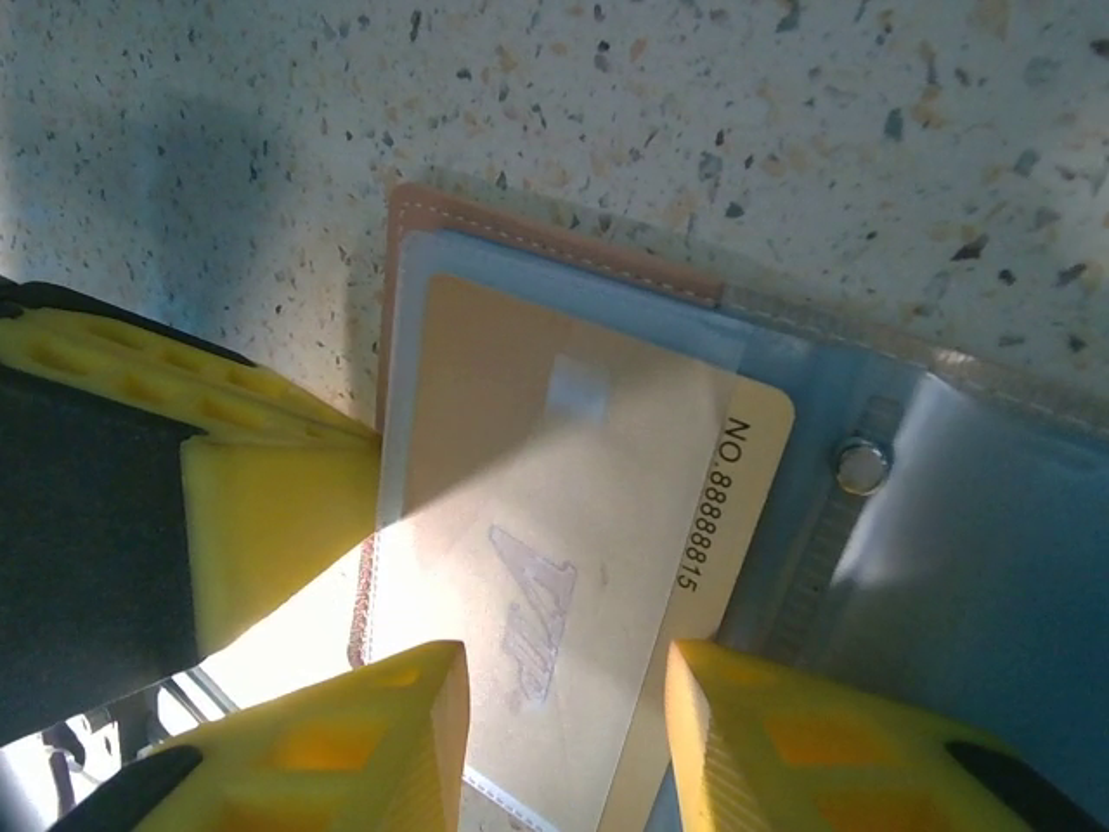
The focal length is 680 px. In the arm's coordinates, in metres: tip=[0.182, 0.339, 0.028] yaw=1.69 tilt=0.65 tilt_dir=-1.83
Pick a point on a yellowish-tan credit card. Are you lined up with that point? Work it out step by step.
Yellowish-tan credit card: pixel (555, 503)
Going straight down, the gripper lands at: (603, 644)
Offset right in the picture ≈ -0.009 m
Offset up in the picture ≈ 0.021 m
Picture right, in the arm's axes = (cos(yaw), sin(yaw)) = (cos(1.69), sin(1.69)) = (-0.119, 0.993)
Picture up, in the arm's axes = (-sin(yaw), cos(yaw)) = (-0.993, -0.119)
Move = offset right × picture right + offset up × picture up = -0.009 × (-0.119, 0.993) + 0.021 × (-0.993, -0.119) = (-0.020, -0.011) m
Target = tip + move = (0.182, 0.339) + (-0.020, -0.011) = (0.162, 0.328) m
Length of the move = √((-0.020)² + (-0.011)²) = 0.023 m
Lined up (within 0.02 m)? 0.023 ≥ 0.02, so no
